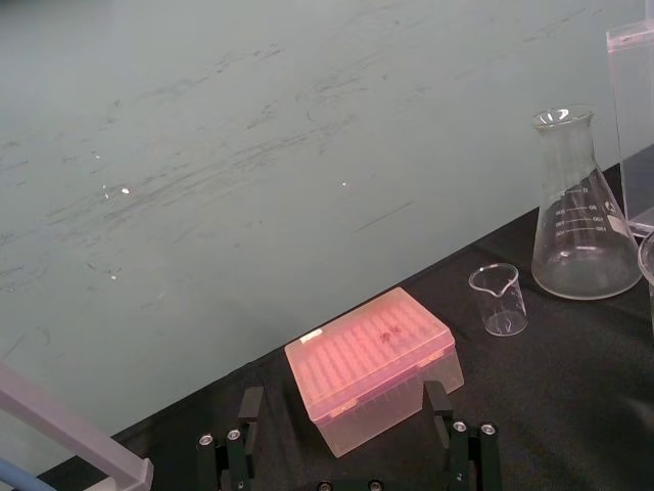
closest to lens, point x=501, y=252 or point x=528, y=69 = point x=501, y=252
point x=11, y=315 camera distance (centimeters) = 57.3
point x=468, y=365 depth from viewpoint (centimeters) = 32.2
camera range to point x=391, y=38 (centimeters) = 62.0
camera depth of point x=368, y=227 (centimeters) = 69.9
